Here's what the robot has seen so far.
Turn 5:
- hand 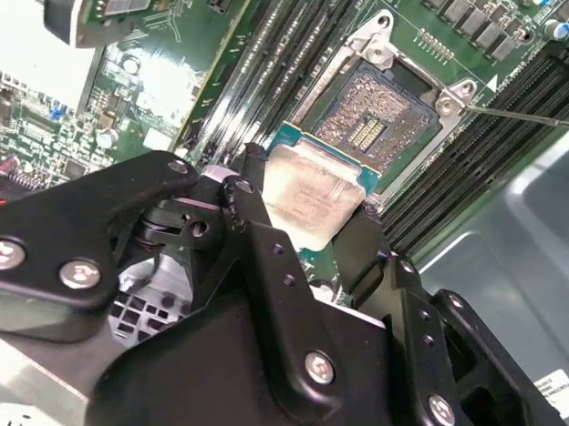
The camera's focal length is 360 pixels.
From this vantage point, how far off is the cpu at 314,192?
About 5.6 in.
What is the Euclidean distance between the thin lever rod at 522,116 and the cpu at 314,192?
About 3.8 in.
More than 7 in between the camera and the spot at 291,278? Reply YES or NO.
NO.
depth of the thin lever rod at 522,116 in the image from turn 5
About 6.0 in.
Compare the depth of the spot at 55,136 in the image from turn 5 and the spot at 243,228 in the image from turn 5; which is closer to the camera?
The spot at 243,228 in the image from turn 5.
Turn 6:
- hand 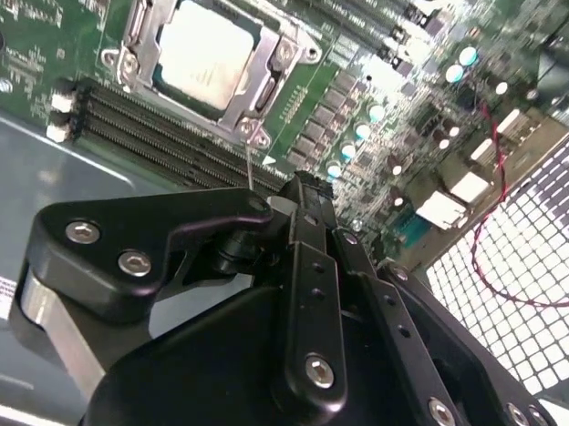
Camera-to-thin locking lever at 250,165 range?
About 8.8 in.
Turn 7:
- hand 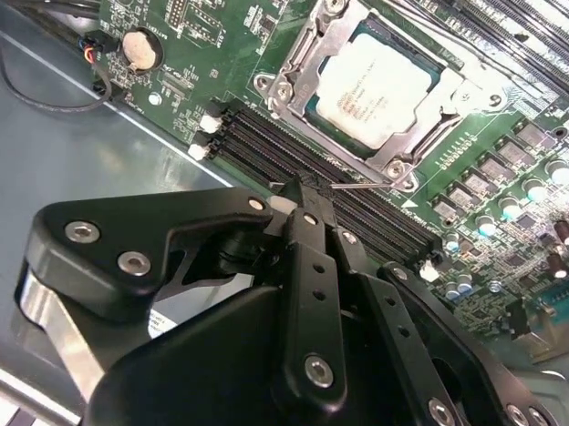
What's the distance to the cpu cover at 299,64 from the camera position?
About 6.7 in.
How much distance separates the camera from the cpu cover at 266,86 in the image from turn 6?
About 7.5 in.
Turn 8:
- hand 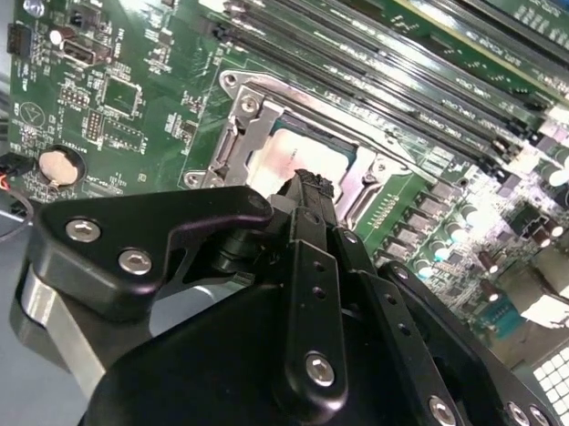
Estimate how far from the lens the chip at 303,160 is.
About 6.8 in.
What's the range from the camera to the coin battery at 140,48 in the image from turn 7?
About 7.5 in.
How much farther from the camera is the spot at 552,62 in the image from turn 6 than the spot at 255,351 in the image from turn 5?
4.4 in.
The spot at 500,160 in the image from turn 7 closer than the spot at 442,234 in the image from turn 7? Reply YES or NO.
YES.
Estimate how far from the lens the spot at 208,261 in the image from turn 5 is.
About 4.2 in.
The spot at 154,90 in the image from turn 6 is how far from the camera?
About 7.8 in.
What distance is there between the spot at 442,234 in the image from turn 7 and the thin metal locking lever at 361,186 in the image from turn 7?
About 2.1 in.
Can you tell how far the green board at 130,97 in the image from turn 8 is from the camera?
About 6.7 in.
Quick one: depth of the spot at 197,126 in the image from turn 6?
About 8.4 in.
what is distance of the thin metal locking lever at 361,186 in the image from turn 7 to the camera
About 7.9 in.
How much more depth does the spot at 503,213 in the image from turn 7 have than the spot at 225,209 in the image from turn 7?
About 3.0 in.
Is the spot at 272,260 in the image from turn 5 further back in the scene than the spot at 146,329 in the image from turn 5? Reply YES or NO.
NO.
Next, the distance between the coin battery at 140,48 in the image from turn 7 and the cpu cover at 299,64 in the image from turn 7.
About 3.5 in.
